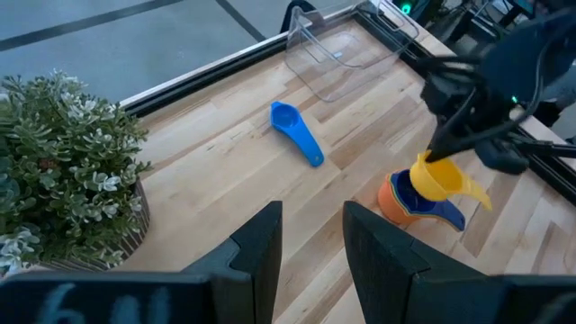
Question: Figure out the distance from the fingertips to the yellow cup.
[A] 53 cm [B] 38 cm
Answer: B

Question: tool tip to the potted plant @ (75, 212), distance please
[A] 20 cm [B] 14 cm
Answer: A

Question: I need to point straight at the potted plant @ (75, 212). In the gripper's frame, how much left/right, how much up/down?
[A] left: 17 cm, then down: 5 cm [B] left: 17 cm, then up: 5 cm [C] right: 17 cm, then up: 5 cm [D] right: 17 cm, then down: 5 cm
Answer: A

